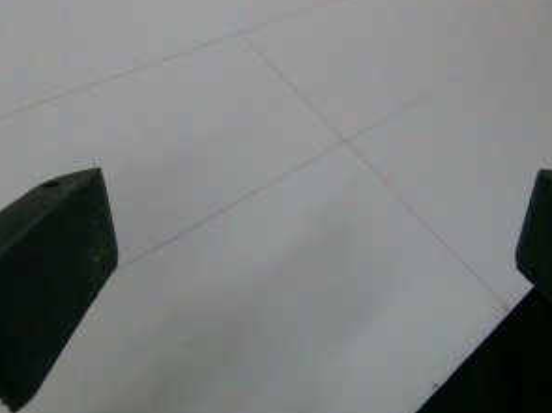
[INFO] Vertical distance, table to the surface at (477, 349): 0 millimeters.
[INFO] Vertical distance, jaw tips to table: 64 millimeters.
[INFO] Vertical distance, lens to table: 153 millimeters.
